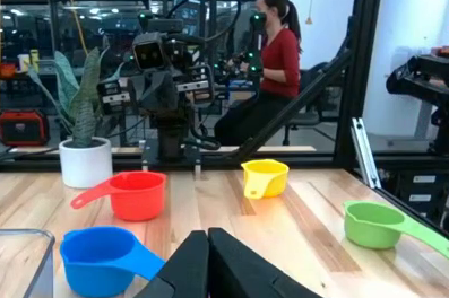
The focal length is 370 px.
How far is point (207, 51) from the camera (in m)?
0.654
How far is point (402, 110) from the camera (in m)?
4.156
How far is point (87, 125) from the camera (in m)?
0.647
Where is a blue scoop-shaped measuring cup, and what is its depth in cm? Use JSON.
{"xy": [94, 271], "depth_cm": 35.7}
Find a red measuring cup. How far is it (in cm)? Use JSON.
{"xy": [135, 187], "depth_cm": 57.9}
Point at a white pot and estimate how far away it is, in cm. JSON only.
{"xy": [86, 161], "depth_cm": 65.4}
